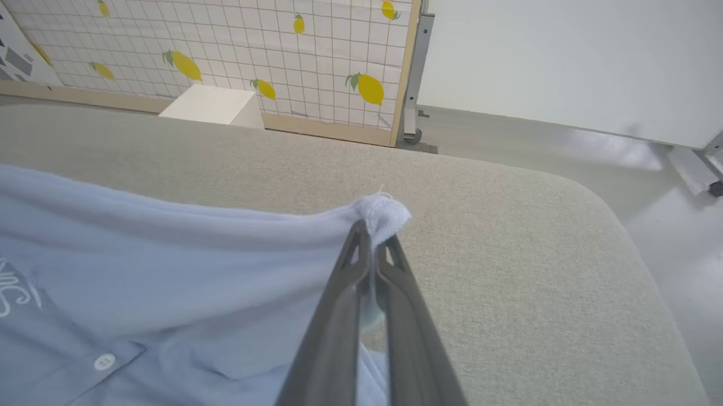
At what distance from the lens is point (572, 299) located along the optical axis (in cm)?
27.8

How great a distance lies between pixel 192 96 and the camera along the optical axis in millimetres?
875

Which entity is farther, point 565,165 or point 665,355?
point 565,165

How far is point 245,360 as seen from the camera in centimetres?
17.8

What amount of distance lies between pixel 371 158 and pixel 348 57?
50.7 cm

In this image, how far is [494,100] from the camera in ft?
3.15

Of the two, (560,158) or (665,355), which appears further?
(560,158)

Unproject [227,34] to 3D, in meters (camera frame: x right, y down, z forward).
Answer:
(-0.380, -0.477, 0.772)

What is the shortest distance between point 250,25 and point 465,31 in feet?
2.00

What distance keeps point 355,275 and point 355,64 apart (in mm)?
818

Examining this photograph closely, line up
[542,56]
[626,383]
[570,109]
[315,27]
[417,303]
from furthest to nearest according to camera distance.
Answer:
[570,109]
[542,56]
[315,27]
[626,383]
[417,303]

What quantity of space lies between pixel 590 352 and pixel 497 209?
0.17 m

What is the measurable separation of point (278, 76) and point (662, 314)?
37.35 inches

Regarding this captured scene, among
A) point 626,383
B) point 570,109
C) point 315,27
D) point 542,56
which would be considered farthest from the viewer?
point 570,109

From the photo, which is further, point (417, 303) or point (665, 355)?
point (665, 355)

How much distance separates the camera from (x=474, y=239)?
1.028ft

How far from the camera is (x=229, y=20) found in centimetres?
74.4

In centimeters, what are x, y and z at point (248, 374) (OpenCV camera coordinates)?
(-7.5, 11.4, 18.3)

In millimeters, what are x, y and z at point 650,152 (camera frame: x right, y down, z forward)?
(1129, -199, 1056)

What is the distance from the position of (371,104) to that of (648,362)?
2.651 ft

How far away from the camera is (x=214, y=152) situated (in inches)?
14.97

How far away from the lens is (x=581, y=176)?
0.96m

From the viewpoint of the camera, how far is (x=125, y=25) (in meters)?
0.79
